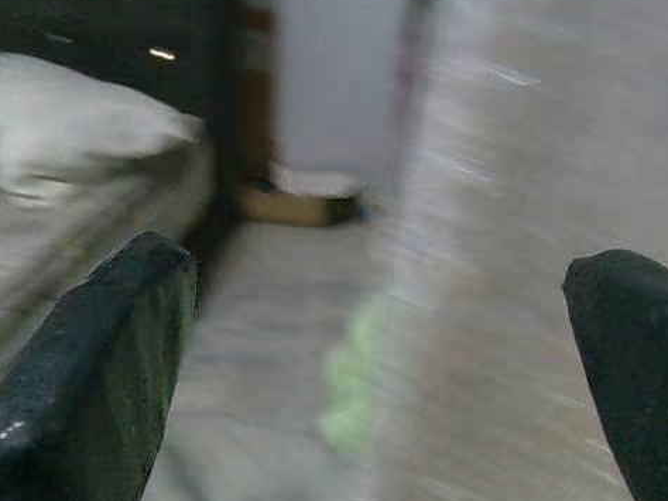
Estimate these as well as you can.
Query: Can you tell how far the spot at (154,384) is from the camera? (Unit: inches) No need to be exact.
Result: approx. 3in
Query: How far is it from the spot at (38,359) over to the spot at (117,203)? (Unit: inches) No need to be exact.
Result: approx. 41in
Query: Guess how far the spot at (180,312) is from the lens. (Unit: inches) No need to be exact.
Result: approx. 4in
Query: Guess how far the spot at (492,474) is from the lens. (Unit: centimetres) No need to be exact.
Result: approx. 15cm
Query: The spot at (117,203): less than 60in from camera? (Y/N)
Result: Y
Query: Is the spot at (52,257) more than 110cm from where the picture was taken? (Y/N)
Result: N
